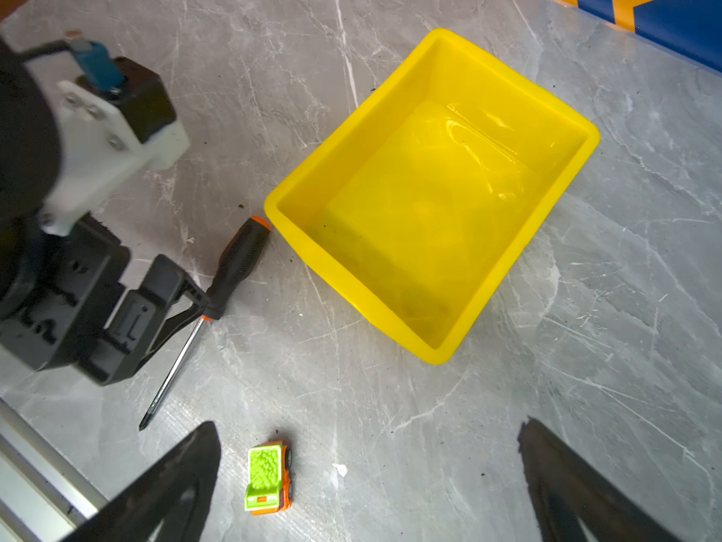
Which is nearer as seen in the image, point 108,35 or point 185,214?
point 185,214

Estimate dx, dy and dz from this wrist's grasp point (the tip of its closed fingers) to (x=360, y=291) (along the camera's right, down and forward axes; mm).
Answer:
(-4, -36, 118)

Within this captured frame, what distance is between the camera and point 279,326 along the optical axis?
0.960ft

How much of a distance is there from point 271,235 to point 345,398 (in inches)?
6.53

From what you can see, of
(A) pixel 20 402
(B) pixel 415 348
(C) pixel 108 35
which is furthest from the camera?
(C) pixel 108 35

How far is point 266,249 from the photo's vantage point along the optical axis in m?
0.313

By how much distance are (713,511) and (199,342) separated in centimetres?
46.1

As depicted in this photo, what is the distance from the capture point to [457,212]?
0.311 meters

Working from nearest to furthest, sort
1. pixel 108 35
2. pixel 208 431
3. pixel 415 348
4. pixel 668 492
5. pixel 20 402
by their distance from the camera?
1. pixel 208 431
2. pixel 415 348
3. pixel 668 492
4. pixel 20 402
5. pixel 108 35

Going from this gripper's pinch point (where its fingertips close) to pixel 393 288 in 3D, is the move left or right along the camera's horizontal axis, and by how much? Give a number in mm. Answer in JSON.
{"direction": "right", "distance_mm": 28}

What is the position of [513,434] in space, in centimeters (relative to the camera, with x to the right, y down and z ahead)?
(13.3, 13.3, 26.2)

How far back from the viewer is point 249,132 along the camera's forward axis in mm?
350

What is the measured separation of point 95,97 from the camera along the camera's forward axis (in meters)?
0.155

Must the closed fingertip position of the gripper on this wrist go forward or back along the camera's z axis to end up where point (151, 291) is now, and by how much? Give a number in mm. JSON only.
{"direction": "forward", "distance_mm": 80}

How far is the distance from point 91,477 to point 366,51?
1.616 feet

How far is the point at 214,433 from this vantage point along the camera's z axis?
96 mm

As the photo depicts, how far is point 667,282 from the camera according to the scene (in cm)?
29.1

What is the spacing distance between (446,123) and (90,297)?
33.9 cm

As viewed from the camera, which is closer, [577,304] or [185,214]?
[577,304]

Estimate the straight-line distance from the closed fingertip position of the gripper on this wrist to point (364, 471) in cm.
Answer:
19.6

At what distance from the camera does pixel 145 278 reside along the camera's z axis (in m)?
0.179

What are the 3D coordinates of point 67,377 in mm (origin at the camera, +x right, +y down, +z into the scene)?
(-266, 90, 287)

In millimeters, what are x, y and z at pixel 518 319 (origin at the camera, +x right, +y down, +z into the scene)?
(152, 43, 287)

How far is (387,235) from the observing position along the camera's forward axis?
307 millimetres

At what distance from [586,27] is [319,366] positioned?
0.513m

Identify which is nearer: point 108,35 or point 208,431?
point 208,431

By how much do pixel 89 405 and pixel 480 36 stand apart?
56.5 cm
